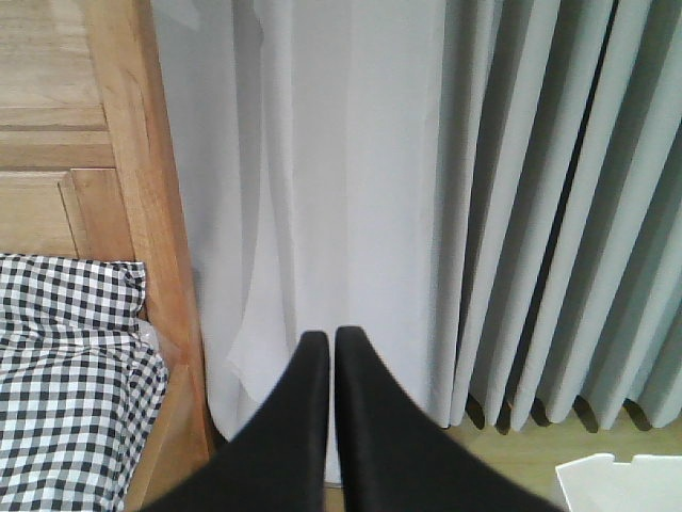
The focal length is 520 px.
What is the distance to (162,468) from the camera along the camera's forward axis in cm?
74.7

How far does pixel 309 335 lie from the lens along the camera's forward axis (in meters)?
0.112

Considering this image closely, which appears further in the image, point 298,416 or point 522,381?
point 522,381

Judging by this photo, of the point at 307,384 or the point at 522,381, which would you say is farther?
the point at 522,381

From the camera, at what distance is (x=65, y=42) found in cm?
64.6

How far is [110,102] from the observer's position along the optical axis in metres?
0.675

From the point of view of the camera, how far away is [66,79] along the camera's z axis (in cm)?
66.7

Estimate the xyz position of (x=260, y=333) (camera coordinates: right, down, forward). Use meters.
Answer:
(-0.122, 0.174, 0.932)

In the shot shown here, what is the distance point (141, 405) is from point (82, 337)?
0.126 m

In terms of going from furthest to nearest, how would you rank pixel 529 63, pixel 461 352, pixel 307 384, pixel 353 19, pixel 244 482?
1. pixel 461 352
2. pixel 529 63
3. pixel 353 19
4. pixel 307 384
5. pixel 244 482

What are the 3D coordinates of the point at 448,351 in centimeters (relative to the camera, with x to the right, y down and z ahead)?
(24.9, 24.6, 111.5)

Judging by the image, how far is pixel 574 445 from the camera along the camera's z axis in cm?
123.7

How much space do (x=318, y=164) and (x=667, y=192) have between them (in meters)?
0.676

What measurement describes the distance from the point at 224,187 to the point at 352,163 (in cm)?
21.5

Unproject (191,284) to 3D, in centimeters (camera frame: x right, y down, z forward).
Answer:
(-22.5, 8.1, 86.3)

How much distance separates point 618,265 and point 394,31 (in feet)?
2.137

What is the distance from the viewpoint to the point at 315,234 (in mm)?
841

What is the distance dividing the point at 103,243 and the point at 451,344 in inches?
27.66

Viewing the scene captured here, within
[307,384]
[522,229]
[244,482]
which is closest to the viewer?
[244,482]

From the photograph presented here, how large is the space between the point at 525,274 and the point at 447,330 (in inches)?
7.53

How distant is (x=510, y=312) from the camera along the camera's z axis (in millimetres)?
1092

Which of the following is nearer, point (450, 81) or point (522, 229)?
point (450, 81)

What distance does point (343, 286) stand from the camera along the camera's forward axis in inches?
35.54
